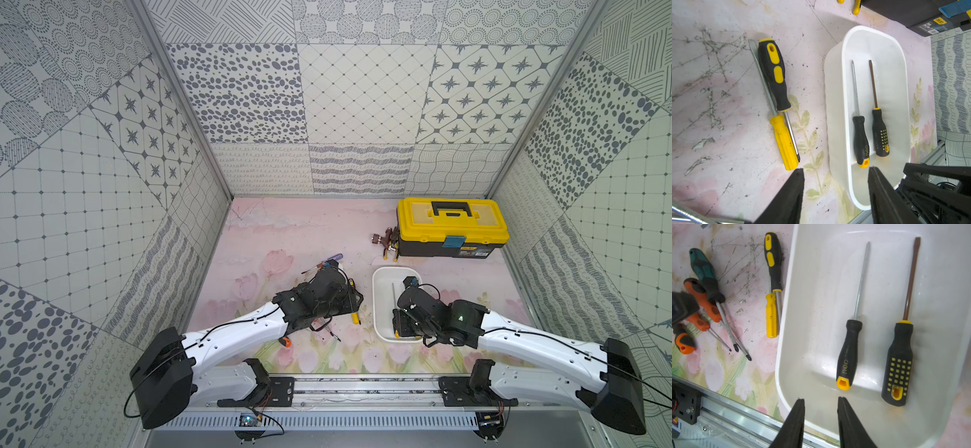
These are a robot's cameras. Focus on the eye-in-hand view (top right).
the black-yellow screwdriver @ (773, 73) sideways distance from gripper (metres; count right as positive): -0.08
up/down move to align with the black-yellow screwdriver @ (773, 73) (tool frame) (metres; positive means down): -0.04
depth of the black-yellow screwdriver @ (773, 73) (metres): 0.17
